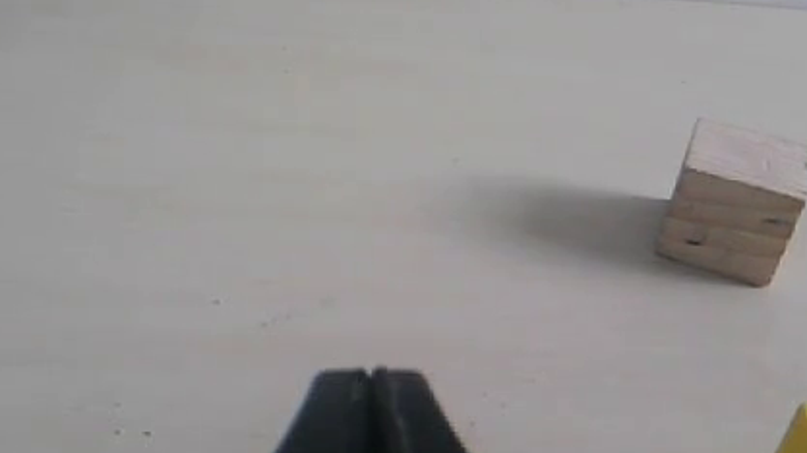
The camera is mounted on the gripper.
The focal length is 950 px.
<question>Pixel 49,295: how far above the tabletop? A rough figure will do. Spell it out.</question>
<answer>Zero millimetres</answer>
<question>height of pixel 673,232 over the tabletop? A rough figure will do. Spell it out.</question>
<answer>Fifteen millimetres</answer>
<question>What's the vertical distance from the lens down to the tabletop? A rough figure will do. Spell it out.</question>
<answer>Two hundred sixty-six millimetres</answer>
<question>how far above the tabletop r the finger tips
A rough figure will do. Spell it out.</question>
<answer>One hundred seventy-one millimetres</answer>
